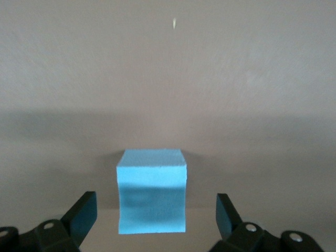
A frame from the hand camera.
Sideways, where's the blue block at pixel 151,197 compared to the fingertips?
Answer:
Left: 0.4 cm
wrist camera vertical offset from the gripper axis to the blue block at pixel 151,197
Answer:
Up: 0.6 cm
